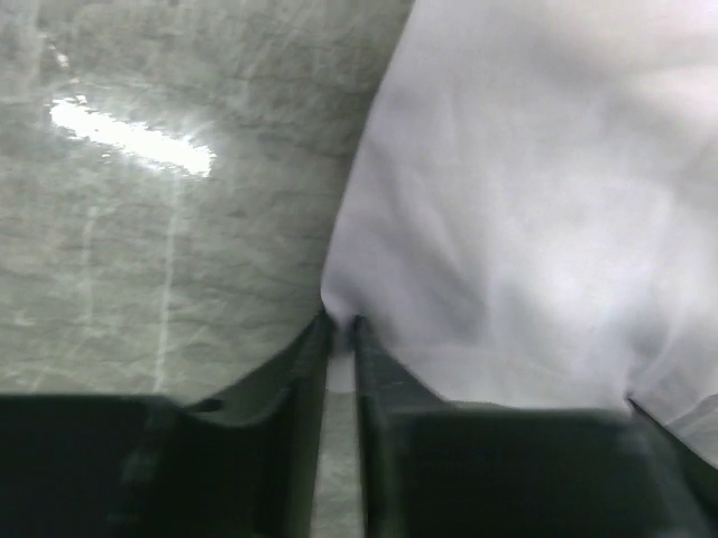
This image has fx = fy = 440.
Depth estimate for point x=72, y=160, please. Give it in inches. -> 4.5 inches
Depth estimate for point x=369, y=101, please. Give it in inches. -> 4.7 inches
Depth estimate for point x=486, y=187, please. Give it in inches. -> 5.3 inches
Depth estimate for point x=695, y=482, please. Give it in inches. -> 5.9 inches
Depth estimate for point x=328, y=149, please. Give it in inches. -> 4.9 inches
